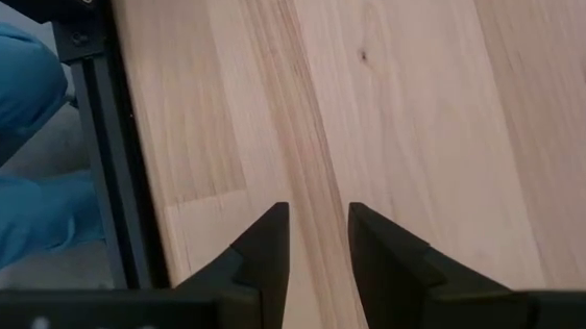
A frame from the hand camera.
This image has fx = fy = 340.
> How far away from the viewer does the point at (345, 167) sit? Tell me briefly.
Close to 17.4 cm.
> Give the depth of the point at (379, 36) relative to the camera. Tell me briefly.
Looks like 17.6 cm.
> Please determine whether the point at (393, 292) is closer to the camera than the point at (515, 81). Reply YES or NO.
YES
